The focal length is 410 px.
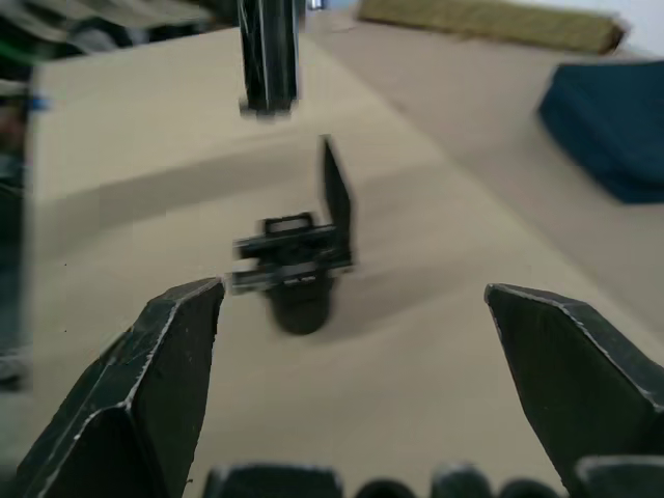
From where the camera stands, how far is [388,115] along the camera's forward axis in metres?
0.478

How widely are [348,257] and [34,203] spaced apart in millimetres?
302

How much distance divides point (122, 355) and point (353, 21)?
29.53 inches

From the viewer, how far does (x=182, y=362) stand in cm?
7.3

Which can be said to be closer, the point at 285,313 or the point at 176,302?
the point at 176,302

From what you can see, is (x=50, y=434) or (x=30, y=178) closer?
(x=50, y=434)

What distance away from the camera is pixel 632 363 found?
6.2 cm

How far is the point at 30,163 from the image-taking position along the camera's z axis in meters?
0.402

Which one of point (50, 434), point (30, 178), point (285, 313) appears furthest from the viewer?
point (30, 178)

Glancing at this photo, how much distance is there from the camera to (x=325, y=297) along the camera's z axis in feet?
0.832

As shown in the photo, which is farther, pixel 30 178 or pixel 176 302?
pixel 30 178

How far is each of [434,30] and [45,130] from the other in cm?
56.2

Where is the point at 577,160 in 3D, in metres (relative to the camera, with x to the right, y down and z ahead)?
(0.244, -0.087, 0.413)

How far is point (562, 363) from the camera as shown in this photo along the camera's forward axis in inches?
2.89

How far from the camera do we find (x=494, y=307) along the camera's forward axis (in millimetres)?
100

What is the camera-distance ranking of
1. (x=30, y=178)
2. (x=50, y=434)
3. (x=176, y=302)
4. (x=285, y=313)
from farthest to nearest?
(x=30, y=178) > (x=285, y=313) > (x=176, y=302) > (x=50, y=434)

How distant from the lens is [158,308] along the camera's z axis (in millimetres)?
74

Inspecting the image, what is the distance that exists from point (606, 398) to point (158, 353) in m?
0.071

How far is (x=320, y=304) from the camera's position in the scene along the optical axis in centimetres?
25.5

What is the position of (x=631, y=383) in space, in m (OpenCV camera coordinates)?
(0.043, 0.020, 0.059)

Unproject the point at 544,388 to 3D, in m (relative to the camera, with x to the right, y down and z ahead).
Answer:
(0.040, 0.027, 0.079)

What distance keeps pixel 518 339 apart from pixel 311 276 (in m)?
0.155
